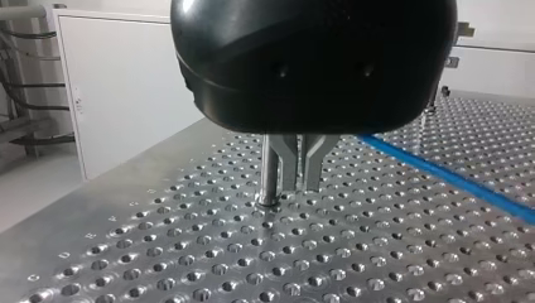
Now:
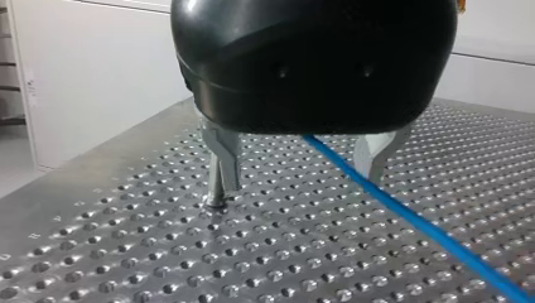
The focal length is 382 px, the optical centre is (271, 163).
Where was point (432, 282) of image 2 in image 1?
[514, 281]
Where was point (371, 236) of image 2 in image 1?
[438, 233]
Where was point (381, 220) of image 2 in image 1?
[447, 216]
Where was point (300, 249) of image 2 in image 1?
[362, 247]
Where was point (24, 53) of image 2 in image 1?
[72, 73]
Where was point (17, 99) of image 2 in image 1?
[66, 117]
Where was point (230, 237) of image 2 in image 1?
[286, 235]
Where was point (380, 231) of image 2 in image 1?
[447, 228]
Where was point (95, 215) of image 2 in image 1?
[149, 214]
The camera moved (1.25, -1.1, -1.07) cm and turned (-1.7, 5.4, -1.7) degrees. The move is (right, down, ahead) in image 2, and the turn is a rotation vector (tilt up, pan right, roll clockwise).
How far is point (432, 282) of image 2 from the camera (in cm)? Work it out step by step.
In image 1: (514, 281)
Lens distortion: small
Without the rotation = (514, 281) rotated by (1.7, -5.4, 1.7) degrees = (461, 269)
Parallax in x = 461 - 432 = 29 px
Pixels from centre = 461 - 271 = 190 px
Depth = (focal length · move right - pixels from centre · move ahead) / parallax = (382 · 1.25 - 190 · (-1.07)) / 29 = (477.5 - (-203.3)) / 29 = 680.8 / 29 = 23.5 cm
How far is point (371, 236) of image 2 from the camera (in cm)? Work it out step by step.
In image 1: (438, 233)
Lens distortion: small
Without the rotation = (438, 233) rotated by (1.7, -5.4, 1.7) degrees = (394, 223)
Parallax in x = 394 - 371 = 23 px
Pixels from centre = 394 - 271 = 123 px
Depth = (focal length · move right - pixels from centre · move ahead) / parallax = (382 · 1.25 - 123 · (-1.07)) / 23 = (477.5 - (-131.61)) / 23 = 609.11 / 23 = 26.5 cm
